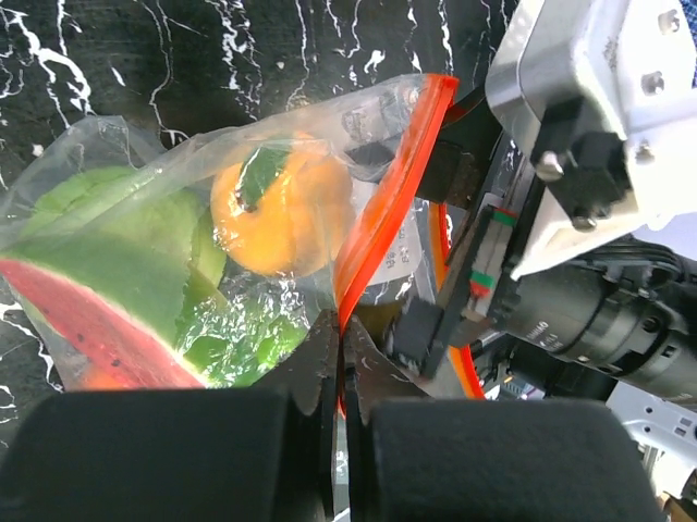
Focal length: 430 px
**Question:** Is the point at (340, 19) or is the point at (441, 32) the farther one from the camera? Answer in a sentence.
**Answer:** Of the point at (340, 19) and the point at (441, 32), the one sitting further away is the point at (441, 32).

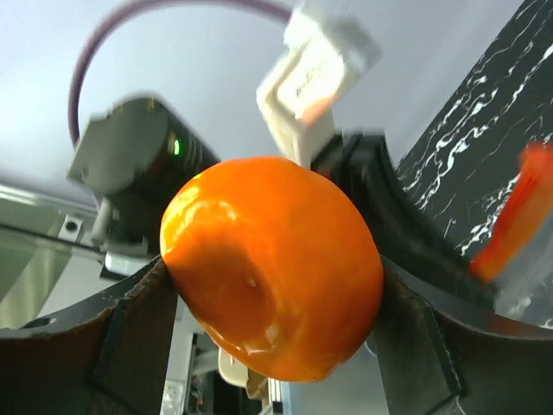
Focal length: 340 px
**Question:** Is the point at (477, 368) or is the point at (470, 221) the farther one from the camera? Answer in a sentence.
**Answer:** Of the point at (477, 368) and the point at (470, 221), the one sitting further away is the point at (470, 221).

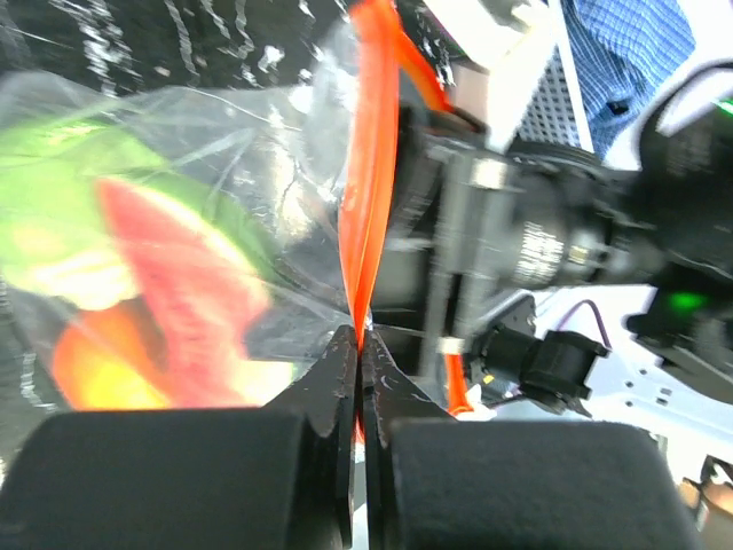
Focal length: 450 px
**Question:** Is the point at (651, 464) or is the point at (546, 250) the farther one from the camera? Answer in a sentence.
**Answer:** Of the point at (651, 464) and the point at (546, 250), the one sitting further away is the point at (546, 250).

